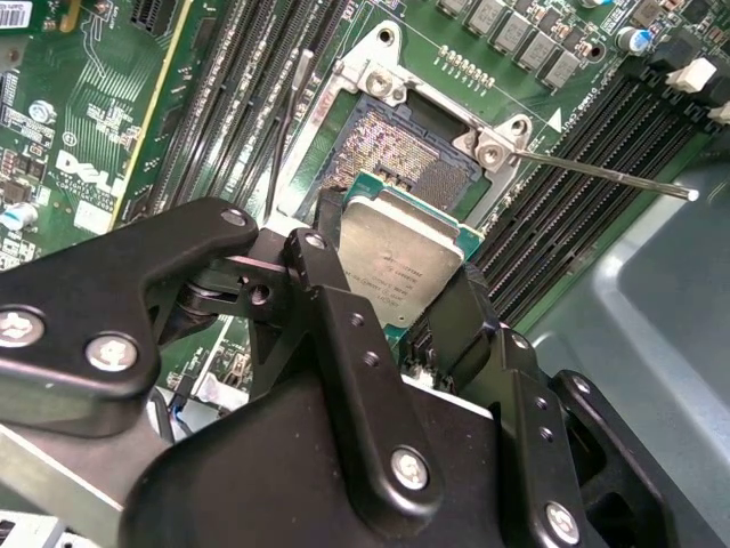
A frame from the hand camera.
- hey which is further back, the surface at (499,26) or the surface at (142,354)
Return JSON.
- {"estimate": "surface at (499,26)"}
